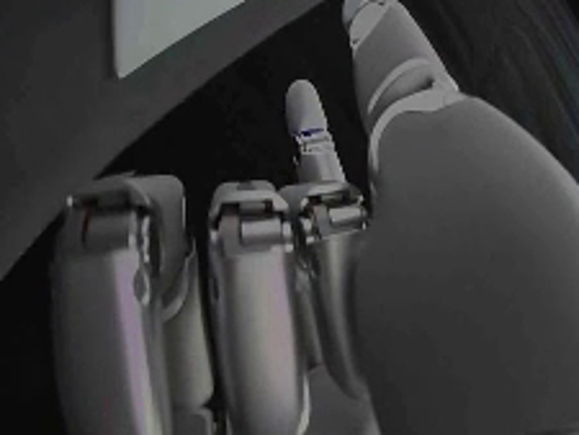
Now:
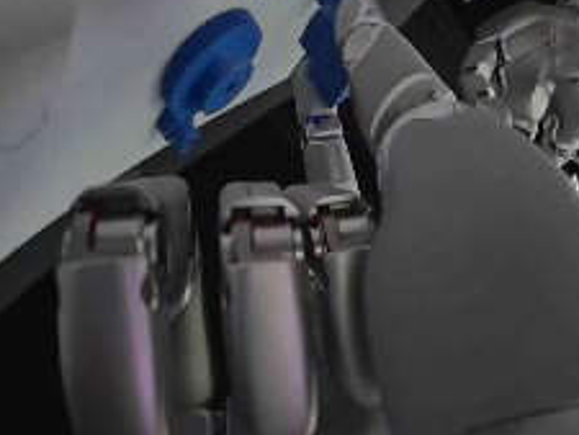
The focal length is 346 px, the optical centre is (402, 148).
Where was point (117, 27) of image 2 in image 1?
out of view
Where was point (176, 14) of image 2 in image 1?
out of view
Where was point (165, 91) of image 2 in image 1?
out of view
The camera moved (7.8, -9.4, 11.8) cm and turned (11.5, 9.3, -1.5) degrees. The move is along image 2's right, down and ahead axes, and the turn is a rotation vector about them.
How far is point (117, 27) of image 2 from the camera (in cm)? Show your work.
Match in image 1: out of view, so can't triangulate
Depth ≈ 9.5 cm
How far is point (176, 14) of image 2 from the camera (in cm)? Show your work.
Match in image 1: out of view, so can't triangulate
Depth ≈ 12.2 cm
